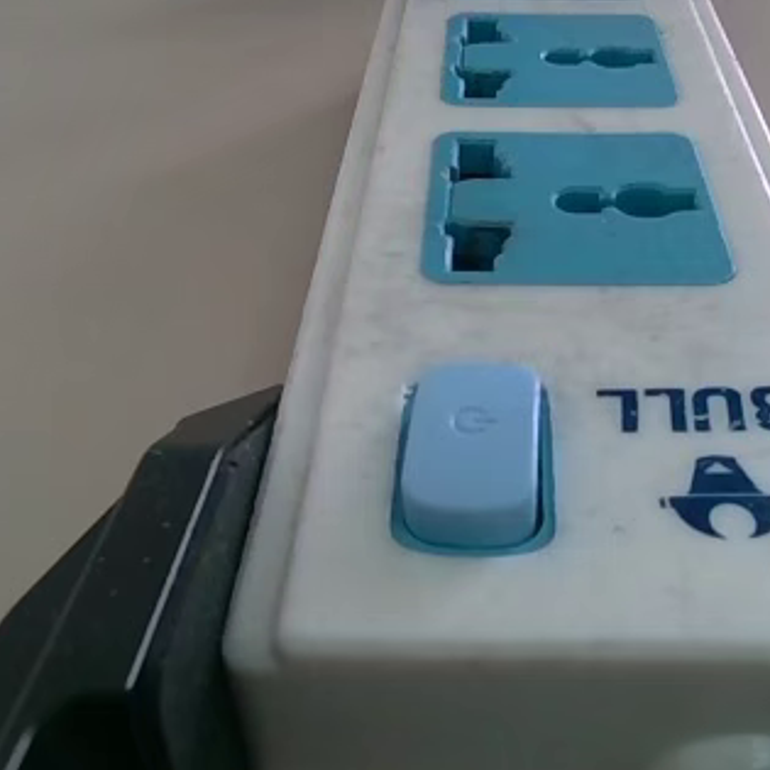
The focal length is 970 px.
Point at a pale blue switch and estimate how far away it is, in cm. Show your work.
Position in the image: (473, 455)
Edge pixels: (399, 452), (548, 462)
Apparent size = √((548 − 399)² + (462 − 452)²) = 149 px
Physical size ≈ 1.2 cm
Distance = focal length × physical size / apparent size = 970 × 1.2 / 149 = 7.8 cm
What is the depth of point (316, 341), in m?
0.095
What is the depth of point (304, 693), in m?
0.067
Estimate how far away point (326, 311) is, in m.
0.100
